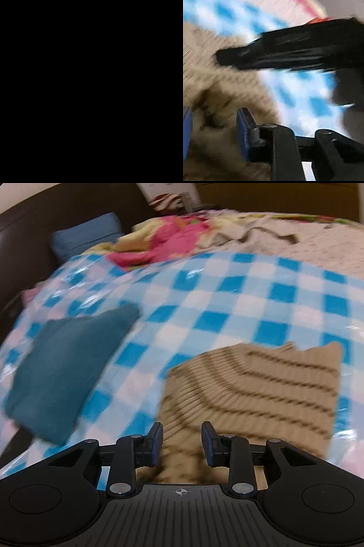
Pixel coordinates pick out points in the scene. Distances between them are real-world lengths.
The Euclidean distance from the spot at (x=346, y=72) to the spot at (x=242, y=53) measures 3 inches.
The Euclidean distance from the spot at (x=257, y=30) to the spot at (x=359, y=7) measures 80 inches.
The Euclidean distance from the spot at (x=276, y=156) to the spot at (x=323, y=3) measures 112 inches.
The camera depth at the spot at (x=257, y=30) is 25 inches.
The spot at (x=275, y=175) is at a depth of 3 inches.
From the lens, the spot at (x=242, y=53) is about 8 inches away.
Depth-wise, of the spot at (x=323, y=3) and the spot at (x=276, y=156), the nearer is the spot at (x=276, y=156).
As far as I can tell, the spot at (x=346, y=72) is 8 inches from the camera.
